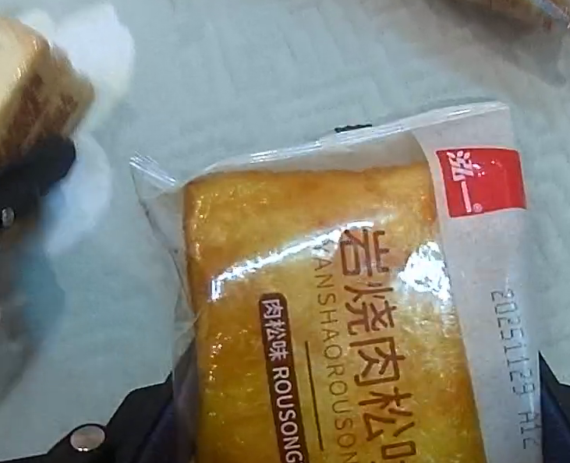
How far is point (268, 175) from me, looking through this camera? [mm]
I'd say 107 mm.

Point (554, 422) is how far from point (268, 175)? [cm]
I get 8.0 cm.

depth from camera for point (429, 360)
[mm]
The depth is 89 mm.

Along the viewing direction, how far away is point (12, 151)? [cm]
Roughly 14.1 cm from the viewpoint.

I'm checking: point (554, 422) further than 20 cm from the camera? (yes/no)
No.

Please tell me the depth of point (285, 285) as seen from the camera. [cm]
Approximately 9.8 cm.

